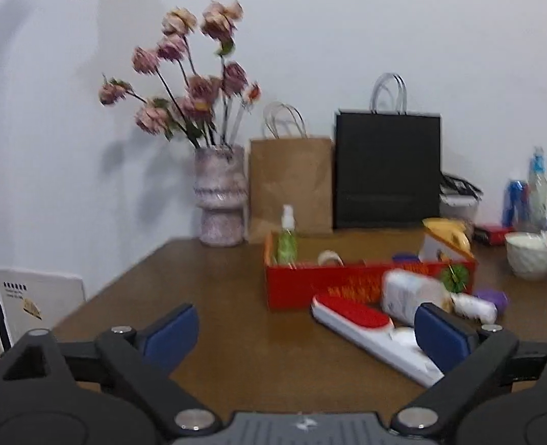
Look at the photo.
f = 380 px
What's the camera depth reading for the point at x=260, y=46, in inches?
Approximately 37.0 in.
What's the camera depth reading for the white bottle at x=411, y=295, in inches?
Approximately 18.4 in.
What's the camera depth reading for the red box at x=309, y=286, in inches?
Approximately 21.4 in.
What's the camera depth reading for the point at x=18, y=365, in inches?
Approximately 3.0 in.
